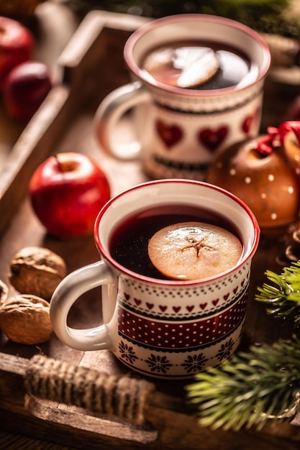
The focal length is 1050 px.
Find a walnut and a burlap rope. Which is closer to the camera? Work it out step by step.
Walnut: pixel (37, 271), depth ≈ 66.8 cm
Burlap rope: pixel (88, 388), depth ≈ 57.5 cm
Compare the depths: 57.5 < 66.8
Closer to the camera: burlap rope
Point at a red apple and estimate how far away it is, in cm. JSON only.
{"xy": [68, 194], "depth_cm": 71.3}
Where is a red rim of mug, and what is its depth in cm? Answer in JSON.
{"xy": [174, 282], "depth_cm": 57.1}
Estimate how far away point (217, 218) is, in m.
0.632
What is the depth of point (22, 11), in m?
0.955
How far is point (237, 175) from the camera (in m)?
0.688
